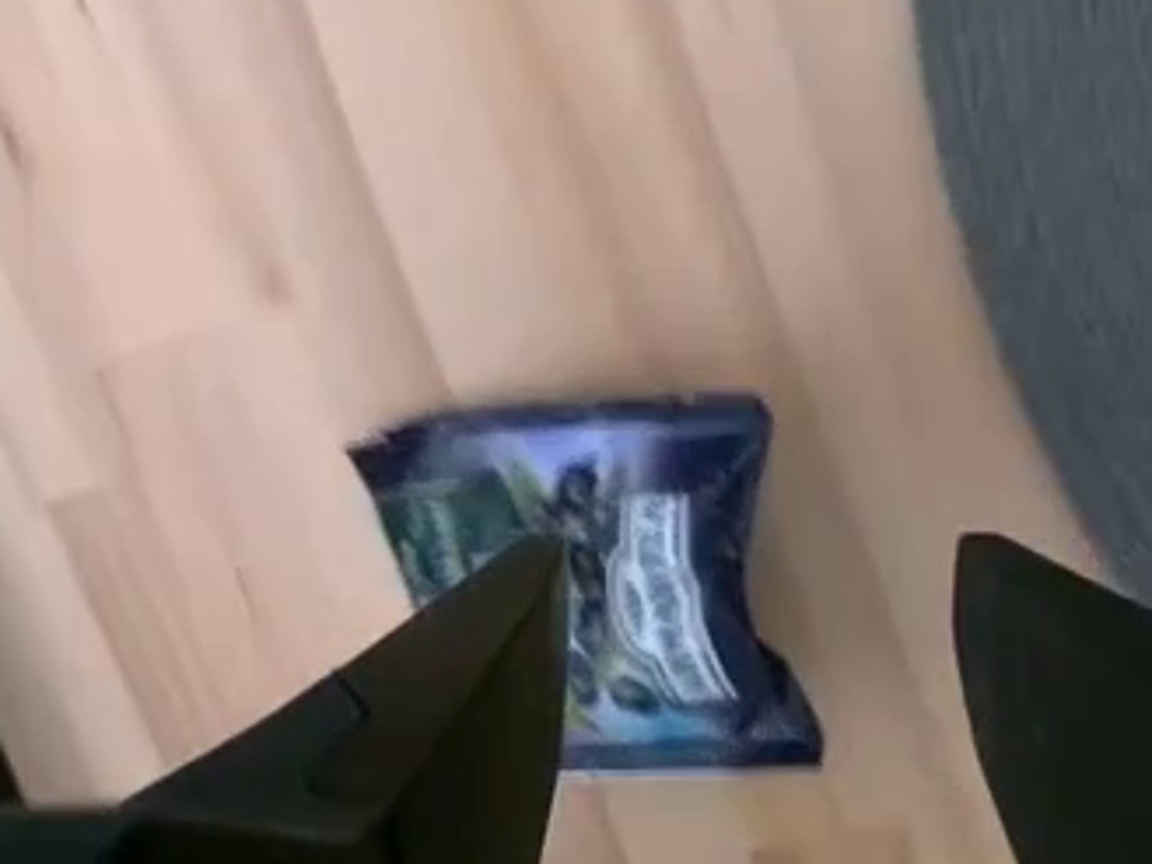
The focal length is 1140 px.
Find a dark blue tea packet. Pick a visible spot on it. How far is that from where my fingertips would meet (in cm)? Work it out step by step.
Where the fingertips would meet: at (769, 593), depth ≈ 11.0 cm
Dark blue tea packet: at (628, 477), depth ≈ 16.4 cm
Ahead = object depth − fingertip depth = 16.4 − 11.0 = 5.4 cm
Right of the fingertips ≈ -1.5 cm
Down from the fingertips ≈ -0.7 cm
Straight-line distance = √(ahead² + right² + down²) = √(5.4² + (-1.5)² + (-0.7)²) = 5.6 cm
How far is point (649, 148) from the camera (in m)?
0.167
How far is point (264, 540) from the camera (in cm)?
20.5
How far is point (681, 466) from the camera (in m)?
0.160
